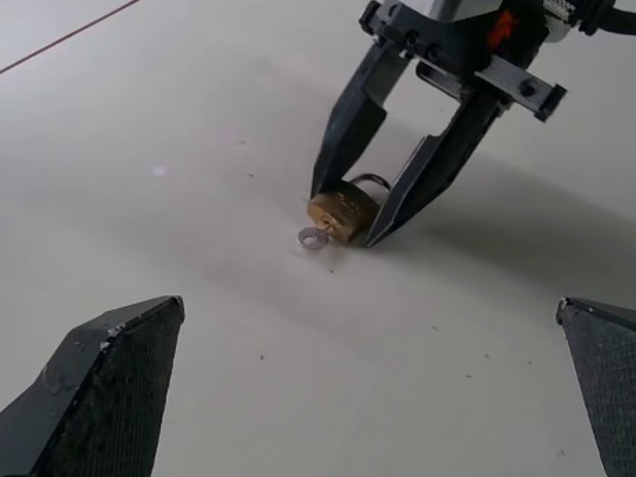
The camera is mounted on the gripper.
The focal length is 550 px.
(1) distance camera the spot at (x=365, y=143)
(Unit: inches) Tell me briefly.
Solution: The estimated depth of the spot at (x=365, y=143) from the camera is 9.3 inches.
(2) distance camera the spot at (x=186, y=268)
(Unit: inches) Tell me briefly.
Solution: The estimated depth of the spot at (x=186, y=268) from the camera is 8.0 inches.
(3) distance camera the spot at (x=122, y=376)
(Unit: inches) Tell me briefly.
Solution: The estimated depth of the spot at (x=122, y=376) from the camera is 2.9 inches.
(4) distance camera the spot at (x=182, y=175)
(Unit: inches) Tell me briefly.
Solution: The estimated depth of the spot at (x=182, y=175) from the camera is 9.3 inches.
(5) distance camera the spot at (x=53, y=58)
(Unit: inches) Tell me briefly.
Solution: The estimated depth of the spot at (x=53, y=58) from the camera is 11.0 inches.
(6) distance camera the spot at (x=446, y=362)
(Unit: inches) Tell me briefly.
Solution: The estimated depth of the spot at (x=446, y=362) from the camera is 7.7 inches.
